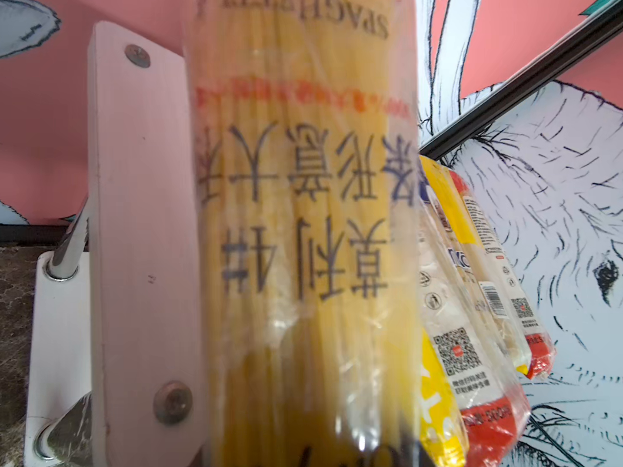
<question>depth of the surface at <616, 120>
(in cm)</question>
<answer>approximately 44.6 centimetres</answer>
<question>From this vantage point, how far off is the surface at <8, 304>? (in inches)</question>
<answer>approximately 13.2 inches</answer>
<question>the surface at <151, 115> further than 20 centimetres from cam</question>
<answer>no</answer>
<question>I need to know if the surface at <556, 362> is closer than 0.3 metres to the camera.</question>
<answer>no</answer>
